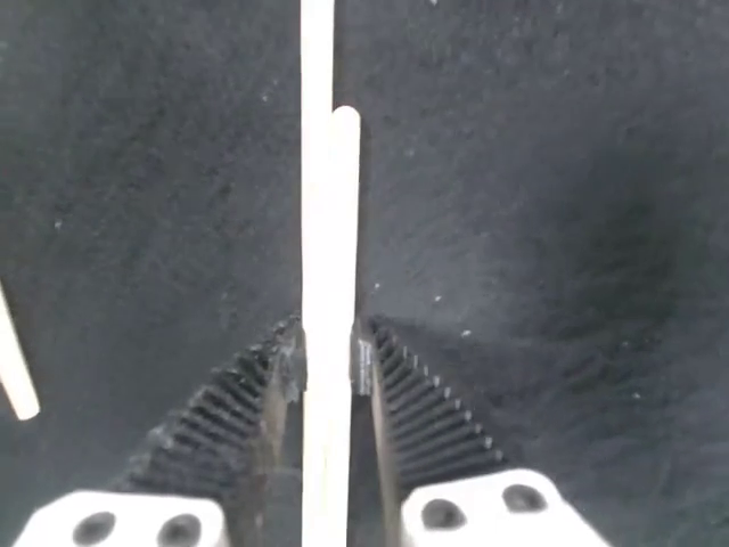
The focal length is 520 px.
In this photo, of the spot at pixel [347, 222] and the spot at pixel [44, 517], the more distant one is the spot at pixel [347, 222].
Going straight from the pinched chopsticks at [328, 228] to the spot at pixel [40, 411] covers 86 mm.
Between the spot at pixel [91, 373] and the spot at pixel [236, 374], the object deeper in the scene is the spot at pixel [91, 373].
